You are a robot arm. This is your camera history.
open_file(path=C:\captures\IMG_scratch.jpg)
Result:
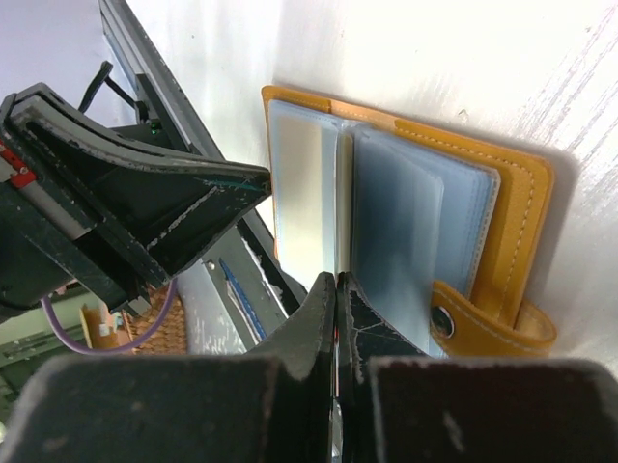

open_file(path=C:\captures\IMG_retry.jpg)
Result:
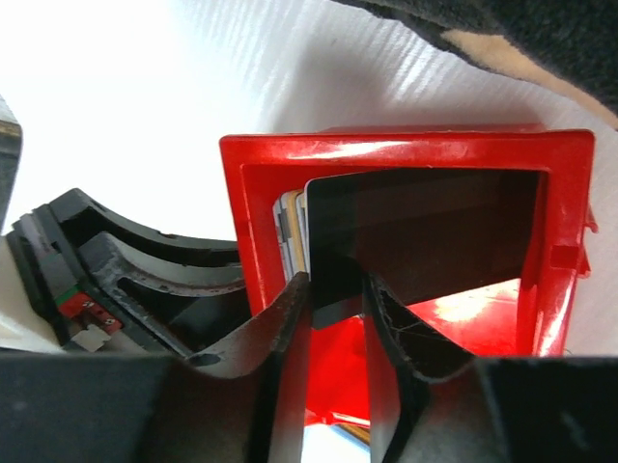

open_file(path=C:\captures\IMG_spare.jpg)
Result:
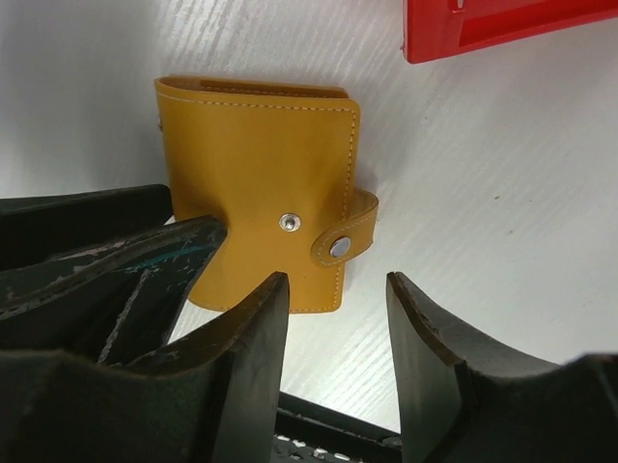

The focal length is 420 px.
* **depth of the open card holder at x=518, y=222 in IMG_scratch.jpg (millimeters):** 109
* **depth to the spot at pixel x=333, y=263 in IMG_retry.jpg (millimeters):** 141
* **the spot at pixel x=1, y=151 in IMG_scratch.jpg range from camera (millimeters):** 159
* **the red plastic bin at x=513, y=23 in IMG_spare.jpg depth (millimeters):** 115
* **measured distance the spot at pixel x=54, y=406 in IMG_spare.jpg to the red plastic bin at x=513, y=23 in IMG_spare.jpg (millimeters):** 135
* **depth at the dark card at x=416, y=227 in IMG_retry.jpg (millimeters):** 146
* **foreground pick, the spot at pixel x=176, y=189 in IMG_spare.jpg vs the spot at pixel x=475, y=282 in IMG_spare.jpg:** spot at pixel x=176, y=189 in IMG_spare.jpg
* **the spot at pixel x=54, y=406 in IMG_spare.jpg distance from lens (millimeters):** 34
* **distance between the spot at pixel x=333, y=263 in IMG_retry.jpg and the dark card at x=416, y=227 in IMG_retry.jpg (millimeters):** 33
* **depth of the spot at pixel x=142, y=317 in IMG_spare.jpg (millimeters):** 153
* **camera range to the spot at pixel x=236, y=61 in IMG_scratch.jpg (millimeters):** 254
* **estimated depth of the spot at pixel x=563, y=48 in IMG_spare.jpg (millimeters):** 147
